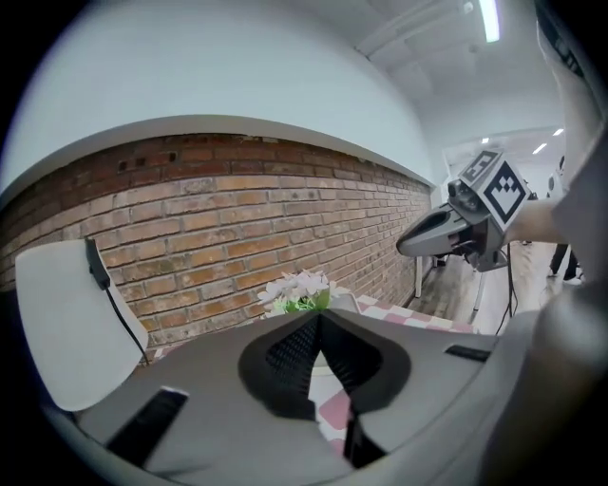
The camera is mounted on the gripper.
> Find which of point (439, 189) and point (360, 169) lies farther from the camera.
point (439, 189)
> What depth would a depth sensor at the camera report for point (399, 194)? In mm, please. Number only.
1117
> closer one? point (374, 129) / point (290, 121)
point (290, 121)
> Report the depth difference of point (414, 172) with respect to point (228, 141). In mm, please. Number only.
661
